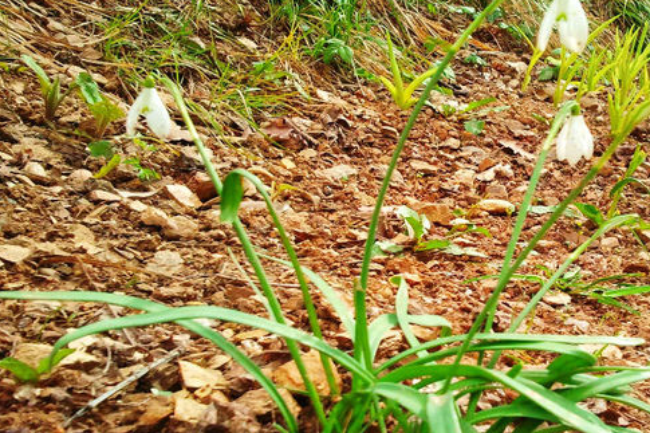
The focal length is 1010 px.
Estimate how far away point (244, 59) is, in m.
0.795
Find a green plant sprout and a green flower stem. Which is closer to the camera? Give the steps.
Green plant sprout: pixel (398, 82), depth ≈ 78.7 cm
Green flower stem: pixel (404, 137), depth ≈ 37.5 cm
Depths: 37.5 < 78.7
Closer: green flower stem
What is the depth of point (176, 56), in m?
0.736
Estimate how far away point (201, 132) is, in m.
0.691
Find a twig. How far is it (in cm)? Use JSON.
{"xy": [123, 384], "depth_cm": 42.6}
